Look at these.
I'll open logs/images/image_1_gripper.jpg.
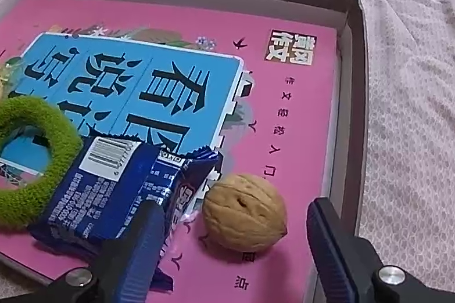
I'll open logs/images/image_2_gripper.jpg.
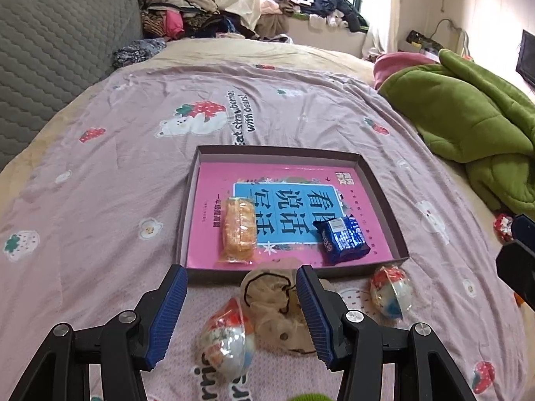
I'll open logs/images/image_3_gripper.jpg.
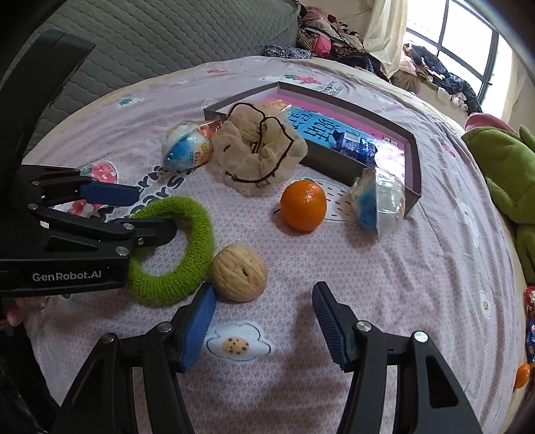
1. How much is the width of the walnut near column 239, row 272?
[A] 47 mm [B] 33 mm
[B]
